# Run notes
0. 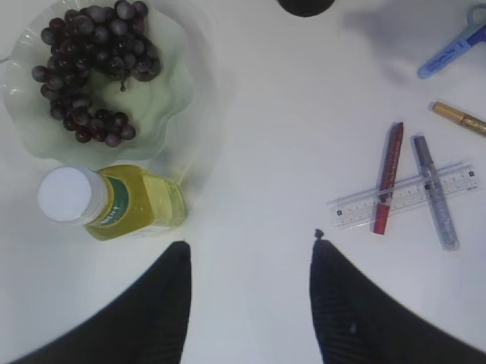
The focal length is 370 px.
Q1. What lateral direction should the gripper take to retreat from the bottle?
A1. right

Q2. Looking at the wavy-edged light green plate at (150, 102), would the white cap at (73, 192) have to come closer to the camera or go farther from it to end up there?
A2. farther

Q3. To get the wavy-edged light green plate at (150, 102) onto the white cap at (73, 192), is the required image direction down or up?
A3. down

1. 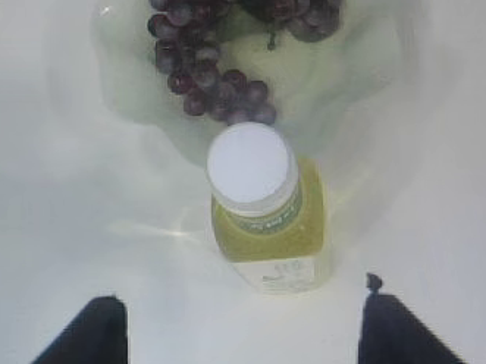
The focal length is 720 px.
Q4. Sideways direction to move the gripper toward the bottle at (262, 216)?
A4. right

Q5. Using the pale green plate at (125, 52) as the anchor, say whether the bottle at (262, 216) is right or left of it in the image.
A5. right

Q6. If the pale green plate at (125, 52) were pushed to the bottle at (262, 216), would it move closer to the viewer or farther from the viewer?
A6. closer

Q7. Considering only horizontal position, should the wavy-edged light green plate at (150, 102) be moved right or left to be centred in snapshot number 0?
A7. right

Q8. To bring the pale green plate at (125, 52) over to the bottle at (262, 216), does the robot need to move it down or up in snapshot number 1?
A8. down

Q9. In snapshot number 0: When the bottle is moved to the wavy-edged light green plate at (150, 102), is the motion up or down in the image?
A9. up

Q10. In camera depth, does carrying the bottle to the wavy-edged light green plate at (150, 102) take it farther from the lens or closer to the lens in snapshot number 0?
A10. farther

